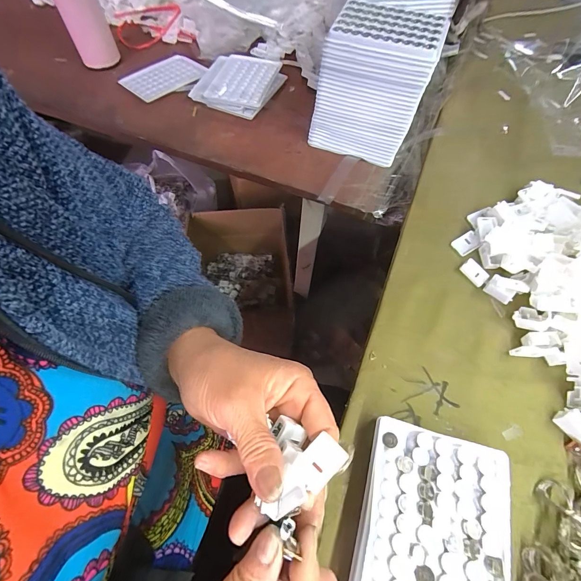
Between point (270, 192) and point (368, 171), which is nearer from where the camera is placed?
point (368, 171)

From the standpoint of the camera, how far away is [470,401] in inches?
11.38

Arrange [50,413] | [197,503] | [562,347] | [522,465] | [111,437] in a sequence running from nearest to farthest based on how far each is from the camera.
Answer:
[50,413]
[111,437]
[522,465]
[562,347]
[197,503]

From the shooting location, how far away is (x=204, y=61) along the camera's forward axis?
23.60 inches

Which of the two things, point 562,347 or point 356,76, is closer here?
point 562,347

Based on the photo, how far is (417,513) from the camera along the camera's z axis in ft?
0.751

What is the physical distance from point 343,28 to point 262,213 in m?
0.610

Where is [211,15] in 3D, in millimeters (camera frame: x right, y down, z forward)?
(-138, -476, 577)

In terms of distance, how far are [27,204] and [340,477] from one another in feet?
0.910

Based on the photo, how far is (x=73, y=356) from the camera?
195mm

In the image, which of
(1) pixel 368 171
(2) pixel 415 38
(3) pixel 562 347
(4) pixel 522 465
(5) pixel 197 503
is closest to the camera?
(4) pixel 522 465

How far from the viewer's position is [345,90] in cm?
42.5

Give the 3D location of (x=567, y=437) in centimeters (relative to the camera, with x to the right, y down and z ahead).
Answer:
(22.3, 11.8, 27.2)

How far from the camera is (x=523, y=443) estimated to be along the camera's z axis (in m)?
0.273

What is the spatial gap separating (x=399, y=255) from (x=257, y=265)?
2.628 feet

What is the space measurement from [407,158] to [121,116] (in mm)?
453

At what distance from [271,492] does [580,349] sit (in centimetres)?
28.9

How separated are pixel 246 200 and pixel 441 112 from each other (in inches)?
28.07

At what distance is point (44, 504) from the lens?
196mm

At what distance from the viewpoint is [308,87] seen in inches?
22.40

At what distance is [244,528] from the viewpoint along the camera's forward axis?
0.180 metres

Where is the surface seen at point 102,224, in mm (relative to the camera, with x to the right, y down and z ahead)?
(-154, -54, 274)

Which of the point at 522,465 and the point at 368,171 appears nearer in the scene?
the point at 522,465
